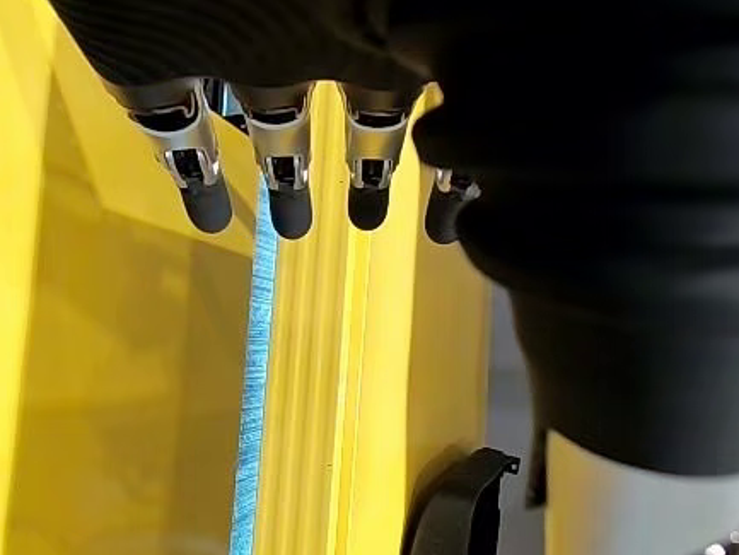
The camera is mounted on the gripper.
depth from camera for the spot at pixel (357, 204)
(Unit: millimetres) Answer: The camera is 183 millimetres from the spot at pixel (357, 204).
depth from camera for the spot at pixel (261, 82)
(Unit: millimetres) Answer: The camera is 94 millimetres from the spot at pixel (261, 82).
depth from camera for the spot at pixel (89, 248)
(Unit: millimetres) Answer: The camera is 569 millimetres from the spot at pixel (89, 248).
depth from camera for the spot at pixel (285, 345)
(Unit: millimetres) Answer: The camera is 266 millimetres from the spot at pixel (285, 345).
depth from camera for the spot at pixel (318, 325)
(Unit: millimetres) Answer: The camera is 263 millimetres from the spot at pixel (318, 325).
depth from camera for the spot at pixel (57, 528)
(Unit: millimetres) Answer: The camera is 508 millimetres from the spot at pixel (57, 528).
